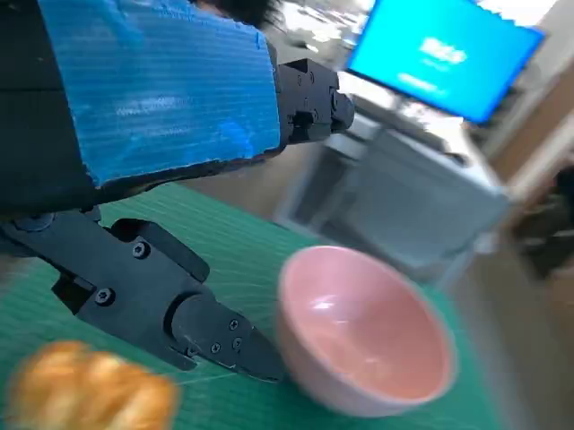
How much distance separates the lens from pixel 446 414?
1.374 feet

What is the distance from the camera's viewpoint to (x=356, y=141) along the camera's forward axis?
112.7 centimetres

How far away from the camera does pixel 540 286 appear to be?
248.7 cm

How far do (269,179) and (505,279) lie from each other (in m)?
1.790

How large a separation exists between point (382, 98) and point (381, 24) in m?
0.301

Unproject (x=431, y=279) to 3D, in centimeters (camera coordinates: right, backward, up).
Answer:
(51.4, -123.4, -22.1)

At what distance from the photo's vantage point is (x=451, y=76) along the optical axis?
1156 mm

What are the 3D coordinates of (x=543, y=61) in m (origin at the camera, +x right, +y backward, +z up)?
(2.662, -3.605, 1.616)

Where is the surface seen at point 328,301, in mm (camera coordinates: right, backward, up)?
(56, -457, -110)

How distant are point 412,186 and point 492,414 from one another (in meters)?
0.723

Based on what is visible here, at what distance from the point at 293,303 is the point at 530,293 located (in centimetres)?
265.0

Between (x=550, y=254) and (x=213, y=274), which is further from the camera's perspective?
(x=550, y=254)

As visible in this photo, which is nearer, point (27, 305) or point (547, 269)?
point (27, 305)

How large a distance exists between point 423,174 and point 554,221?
2254mm

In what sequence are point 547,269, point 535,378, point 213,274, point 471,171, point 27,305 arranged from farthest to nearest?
point 547,269 > point 535,378 > point 471,171 > point 213,274 > point 27,305

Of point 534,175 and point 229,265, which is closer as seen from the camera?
point 229,265

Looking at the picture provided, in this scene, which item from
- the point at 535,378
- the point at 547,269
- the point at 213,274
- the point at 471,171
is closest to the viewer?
the point at 213,274

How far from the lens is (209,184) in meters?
1.789

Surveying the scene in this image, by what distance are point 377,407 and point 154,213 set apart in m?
0.372

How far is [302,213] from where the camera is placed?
1.684 m

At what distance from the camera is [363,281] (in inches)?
18.01

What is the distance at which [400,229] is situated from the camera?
1.166 m

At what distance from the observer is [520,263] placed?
2.757 meters
